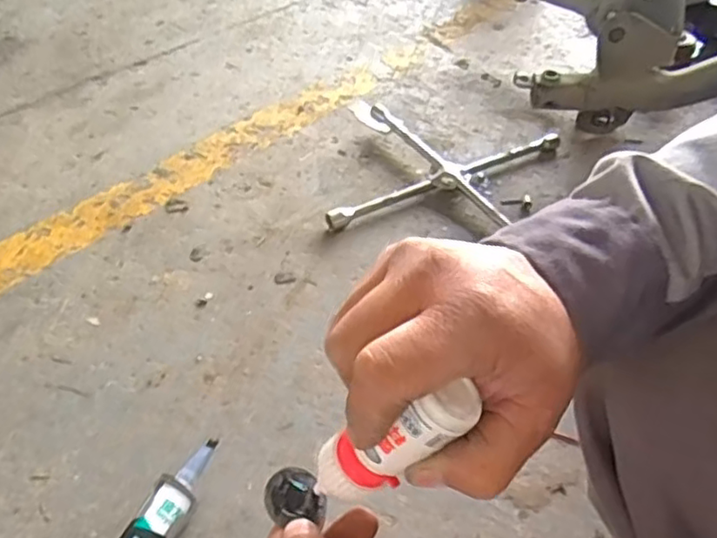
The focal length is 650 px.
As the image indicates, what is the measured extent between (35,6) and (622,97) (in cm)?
140.2

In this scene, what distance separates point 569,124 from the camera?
45.94 inches

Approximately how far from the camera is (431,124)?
118.9 centimetres

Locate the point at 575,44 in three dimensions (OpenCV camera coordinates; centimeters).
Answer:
(45.0, -46.5, 138.6)

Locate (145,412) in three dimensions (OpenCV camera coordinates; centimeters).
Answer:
(-25.3, 17.0, 76.1)

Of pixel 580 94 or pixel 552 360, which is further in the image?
pixel 580 94

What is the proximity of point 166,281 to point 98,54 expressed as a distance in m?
0.768

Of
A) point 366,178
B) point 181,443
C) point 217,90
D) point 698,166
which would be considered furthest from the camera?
point 217,90

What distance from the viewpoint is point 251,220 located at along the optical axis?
100.6 cm

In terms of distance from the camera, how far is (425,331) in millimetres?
224

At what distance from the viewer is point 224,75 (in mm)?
1359

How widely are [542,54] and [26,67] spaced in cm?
109.9

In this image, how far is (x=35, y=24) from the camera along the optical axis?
1.535 m

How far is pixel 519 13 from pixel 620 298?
137.3 cm

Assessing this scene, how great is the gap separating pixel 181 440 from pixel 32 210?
21.19 inches

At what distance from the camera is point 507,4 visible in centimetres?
152.3

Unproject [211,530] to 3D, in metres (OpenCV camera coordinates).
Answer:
(-0.150, 0.268, 0.656)

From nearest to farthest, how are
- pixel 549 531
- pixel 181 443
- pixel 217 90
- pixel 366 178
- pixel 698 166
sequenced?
1. pixel 698 166
2. pixel 549 531
3. pixel 181 443
4. pixel 366 178
5. pixel 217 90

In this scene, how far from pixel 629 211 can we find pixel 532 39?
4.103ft

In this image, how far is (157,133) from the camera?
47.48 inches

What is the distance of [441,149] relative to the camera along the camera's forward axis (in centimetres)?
112.9

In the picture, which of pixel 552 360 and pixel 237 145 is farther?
pixel 237 145

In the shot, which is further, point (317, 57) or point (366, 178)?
point (317, 57)
